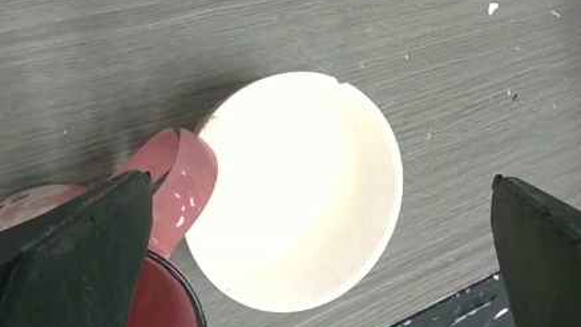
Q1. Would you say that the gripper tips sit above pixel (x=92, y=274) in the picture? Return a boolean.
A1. true

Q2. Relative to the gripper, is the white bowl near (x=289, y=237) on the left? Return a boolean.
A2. true

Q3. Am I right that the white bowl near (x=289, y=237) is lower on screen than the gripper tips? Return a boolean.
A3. true

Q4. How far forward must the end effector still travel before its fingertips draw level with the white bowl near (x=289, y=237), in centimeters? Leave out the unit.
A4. 7.0

